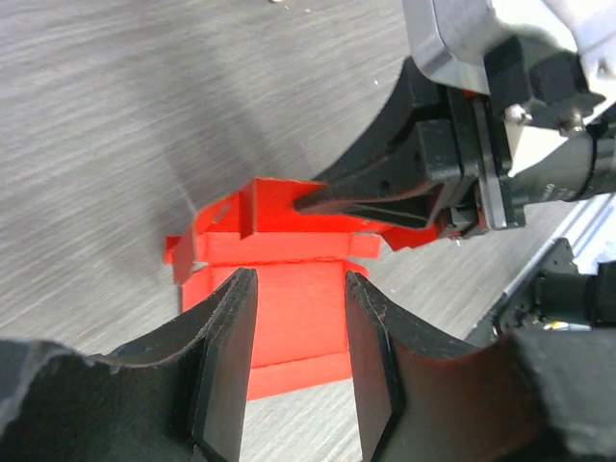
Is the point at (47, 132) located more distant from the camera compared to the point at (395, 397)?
Yes.
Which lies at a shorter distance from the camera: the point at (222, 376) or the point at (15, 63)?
The point at (222, 376).
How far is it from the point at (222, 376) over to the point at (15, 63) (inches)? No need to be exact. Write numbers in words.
Ten inches.
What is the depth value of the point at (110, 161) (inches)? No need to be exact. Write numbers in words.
Ten inches.
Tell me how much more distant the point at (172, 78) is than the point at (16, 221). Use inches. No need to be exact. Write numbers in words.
Two inches.
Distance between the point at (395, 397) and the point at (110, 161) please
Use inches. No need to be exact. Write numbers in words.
Nine inches.
